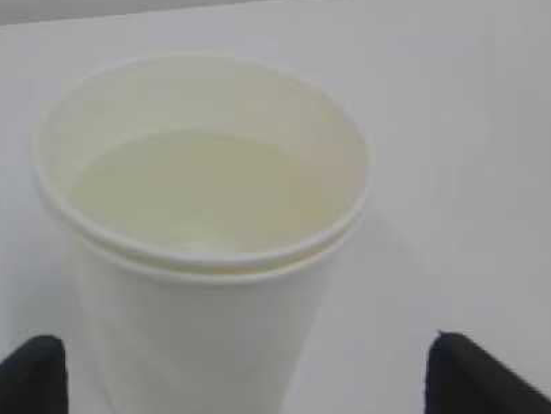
- Based on this photo, what's the distance between the spot at pixel [462, 273] and the spot at pixel [395, 289]?
1. 1.4 cm 2. 2.8 cm 3. 5.9 cm 4. 12.4 cm
- 2.
- Please tell me the depth of the spot at pixel [462, 273] as seen from the camera.
1. 25.6 cm 2. 13.1 cm 3. 50.2 cm
- 1.
- Is the spot at pixel [2, 346] or the spot at pixel [167, 322] the nearer one?
1. the spot at pixel [167, 322] 2. the spot at pixel [2, 346]
- 1.
- What is the distance between the camera and the spot at pixel [234, 16]?
1. 24.4 cm 2. 15.0 cm 3. 64.7 cm 4. 39.7 cm
- 4.
- What's the length of the vector from the spot at pixel [72, 337] to the spot at pixel [234, 16]?
1. 24.3 cm 2. 37.7 cm
- 1.
- If you stretched a string from the spot at pixel [167, 322] straight to the spot at pixel [478, 357], how long would it be?
1. 2.3 cm 2. 6.5 cm 3. 3.8 cm
- 2.
- Between the spot at pixel [395, 289] and the spot at pixel [478, 357], which is nearer the lens?
1. the spot at pixel [395, 289] 2. the spot at pixel [478, 357]
- 2.
- Camera distance of the spot at pixel [72, 337]?
1. 21.5 cm 2. 33.3 cm
- 1.
